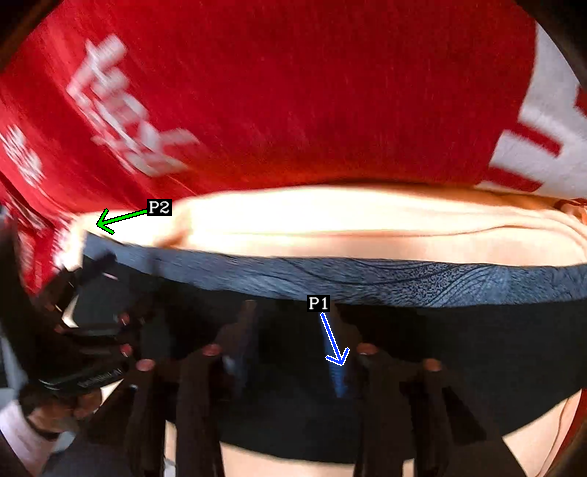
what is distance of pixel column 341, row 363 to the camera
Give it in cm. 8.2 centimetres
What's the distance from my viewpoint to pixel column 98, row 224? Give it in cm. 29.4 centimetres
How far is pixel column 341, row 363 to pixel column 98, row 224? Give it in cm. 43.5 centimetres
